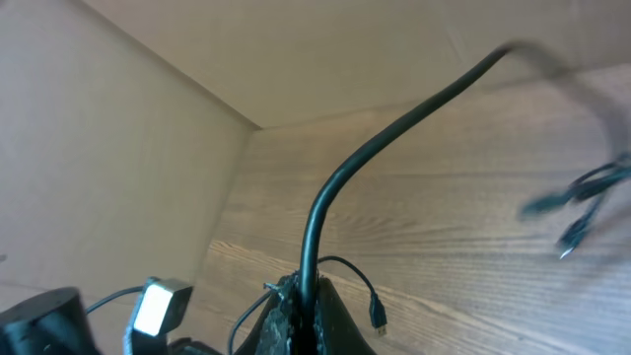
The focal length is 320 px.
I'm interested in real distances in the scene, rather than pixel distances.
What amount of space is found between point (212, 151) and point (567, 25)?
0.886 m

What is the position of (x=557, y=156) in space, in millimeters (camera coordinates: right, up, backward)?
(341, 27, -440)

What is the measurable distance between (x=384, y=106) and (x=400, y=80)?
9.7 cm

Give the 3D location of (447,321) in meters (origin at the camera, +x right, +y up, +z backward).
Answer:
(0.191, -0.207, -0.450)

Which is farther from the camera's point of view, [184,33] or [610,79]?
[184,33]

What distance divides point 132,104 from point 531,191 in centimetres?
91.1

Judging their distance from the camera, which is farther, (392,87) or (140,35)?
(140,35)

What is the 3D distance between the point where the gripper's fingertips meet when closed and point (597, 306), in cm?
42.6

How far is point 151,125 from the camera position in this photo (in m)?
0.882

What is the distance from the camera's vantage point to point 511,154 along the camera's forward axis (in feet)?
1.588

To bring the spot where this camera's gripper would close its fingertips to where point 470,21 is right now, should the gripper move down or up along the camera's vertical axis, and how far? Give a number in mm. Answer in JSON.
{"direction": "up", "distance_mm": 257}

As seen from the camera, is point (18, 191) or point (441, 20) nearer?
point (441, 20)

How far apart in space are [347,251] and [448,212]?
203 mm

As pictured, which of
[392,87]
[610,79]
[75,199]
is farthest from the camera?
[75,199]

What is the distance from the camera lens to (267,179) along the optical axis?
913mm

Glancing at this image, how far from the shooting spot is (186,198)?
95.1 centimetres

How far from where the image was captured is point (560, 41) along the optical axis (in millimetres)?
439

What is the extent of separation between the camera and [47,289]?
73.4 cm

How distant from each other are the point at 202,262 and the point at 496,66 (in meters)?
0.897

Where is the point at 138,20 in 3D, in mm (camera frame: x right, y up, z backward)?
(-406, 362, -738)

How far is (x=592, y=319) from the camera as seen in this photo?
35.3cm

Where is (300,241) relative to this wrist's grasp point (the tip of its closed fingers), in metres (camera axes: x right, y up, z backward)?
(-0.028, -0.112, -0.623)

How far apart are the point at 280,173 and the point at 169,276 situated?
1.439 feet

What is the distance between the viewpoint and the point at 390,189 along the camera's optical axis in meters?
0.608

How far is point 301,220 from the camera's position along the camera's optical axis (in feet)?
2.443

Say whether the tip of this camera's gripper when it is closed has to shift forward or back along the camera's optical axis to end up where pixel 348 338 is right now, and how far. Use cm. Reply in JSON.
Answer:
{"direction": "back", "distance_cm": 3.6}

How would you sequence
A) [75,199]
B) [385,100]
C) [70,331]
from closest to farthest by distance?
[70,331], [385,100], [75,199]
